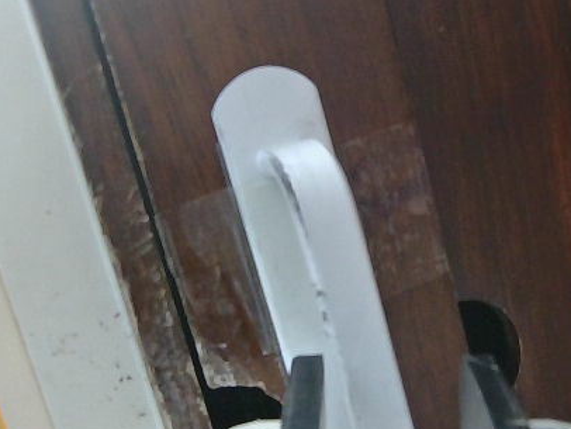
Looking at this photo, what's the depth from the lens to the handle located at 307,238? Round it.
Approximately 0.16 metres
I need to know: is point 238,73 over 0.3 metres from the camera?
No
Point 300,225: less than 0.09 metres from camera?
No
